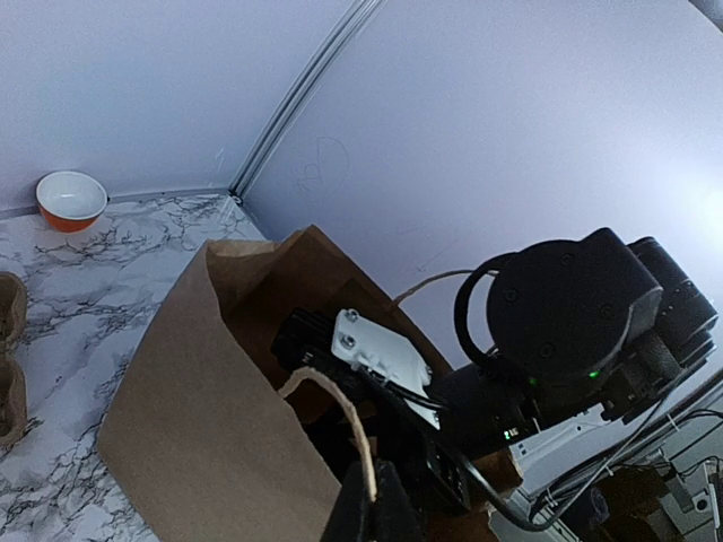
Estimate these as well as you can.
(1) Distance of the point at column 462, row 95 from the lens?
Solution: 626 millimetres.
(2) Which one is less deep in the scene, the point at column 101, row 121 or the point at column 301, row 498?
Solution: The point at column 301, row 498.
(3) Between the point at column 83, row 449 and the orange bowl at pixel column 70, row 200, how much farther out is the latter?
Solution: 169 millimetres.
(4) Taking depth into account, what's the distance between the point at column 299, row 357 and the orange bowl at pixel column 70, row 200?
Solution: 549 millimetres.
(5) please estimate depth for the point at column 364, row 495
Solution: 75 millimetres.
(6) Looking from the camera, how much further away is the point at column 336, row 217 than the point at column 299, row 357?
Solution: 610 millimetres.
